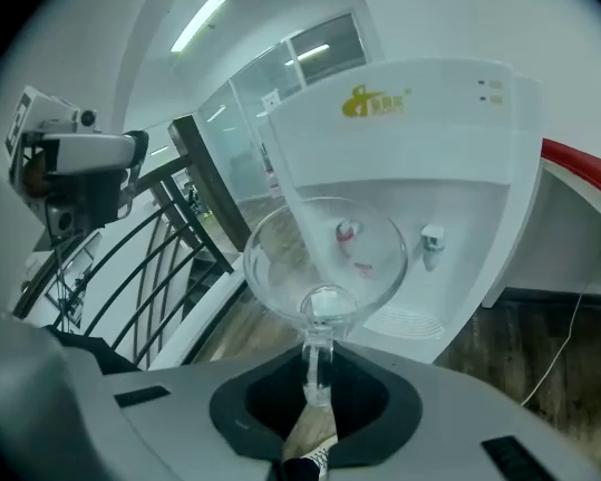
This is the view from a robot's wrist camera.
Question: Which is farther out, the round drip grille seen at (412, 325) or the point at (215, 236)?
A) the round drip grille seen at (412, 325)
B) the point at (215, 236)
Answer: B) the point at (215, 236)

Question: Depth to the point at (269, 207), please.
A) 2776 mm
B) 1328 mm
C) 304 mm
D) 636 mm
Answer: A) 2776 mm

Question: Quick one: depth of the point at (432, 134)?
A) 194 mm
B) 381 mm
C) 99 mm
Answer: C) 99 mm

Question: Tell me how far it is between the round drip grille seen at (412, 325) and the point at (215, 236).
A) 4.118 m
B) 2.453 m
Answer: B) 2.453 m

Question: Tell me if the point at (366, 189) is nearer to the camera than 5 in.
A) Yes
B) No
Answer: B) No

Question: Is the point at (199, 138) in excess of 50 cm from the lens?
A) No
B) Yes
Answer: B) Yes

